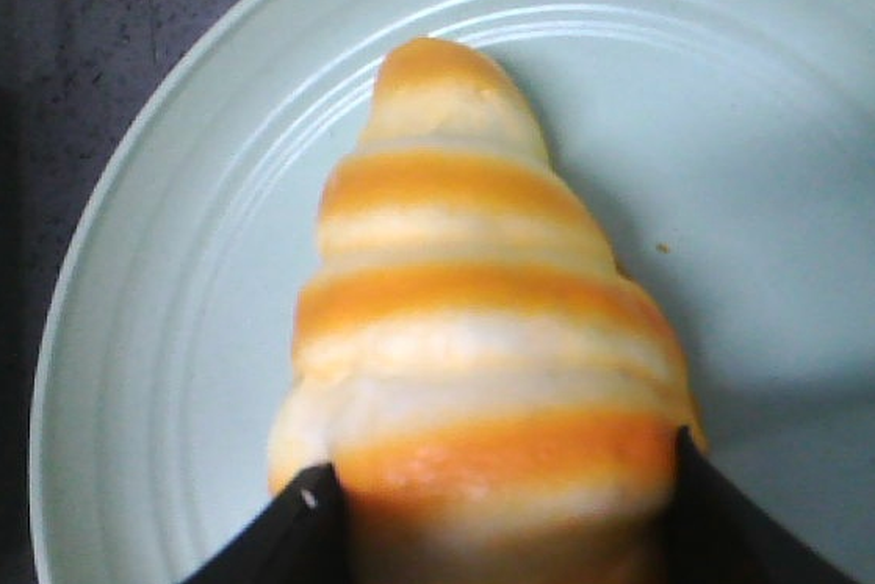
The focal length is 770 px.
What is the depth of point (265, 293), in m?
0.180
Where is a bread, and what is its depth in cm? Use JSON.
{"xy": [490, 390], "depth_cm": 10.5}
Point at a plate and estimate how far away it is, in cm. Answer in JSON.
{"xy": [769, 121], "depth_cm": 14.4}
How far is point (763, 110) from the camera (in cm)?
14.4
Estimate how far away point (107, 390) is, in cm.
17.3
